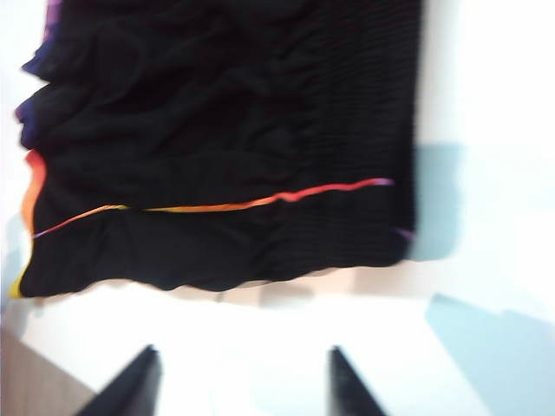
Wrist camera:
Operator: Ignoring left-right and up-down, how far ahead of the fingers along the approach axis is the waist at 364,130? (Unit: inches) No need to be exact. Leave out the unit.
Robot: 3
Operator: Looking at the image, does the waist at 364,130 sit to the right of the end effector?
Robot: yes
Operator: Tell me whether the hand should shift up or down, as the wrist camera sees it, to point at the waist at 364,130.
Robot: up
